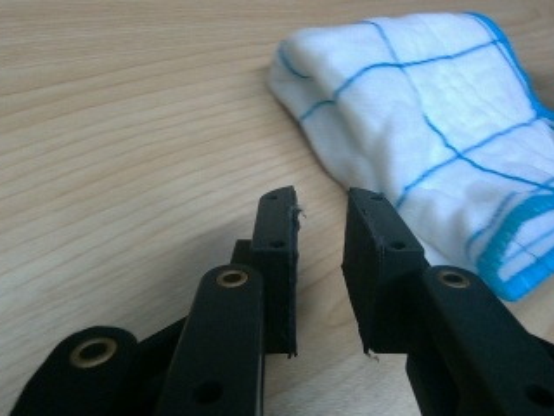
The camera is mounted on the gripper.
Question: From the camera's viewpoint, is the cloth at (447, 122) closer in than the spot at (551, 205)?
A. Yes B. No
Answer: B.

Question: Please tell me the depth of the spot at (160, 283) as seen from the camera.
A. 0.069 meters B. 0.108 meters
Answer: B.

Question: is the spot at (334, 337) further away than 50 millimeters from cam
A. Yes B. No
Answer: A.

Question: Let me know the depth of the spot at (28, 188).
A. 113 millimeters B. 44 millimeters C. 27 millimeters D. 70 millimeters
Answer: A.

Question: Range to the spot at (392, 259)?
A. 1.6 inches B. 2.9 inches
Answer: B.

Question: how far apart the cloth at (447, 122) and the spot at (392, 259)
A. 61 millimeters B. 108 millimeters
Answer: B.

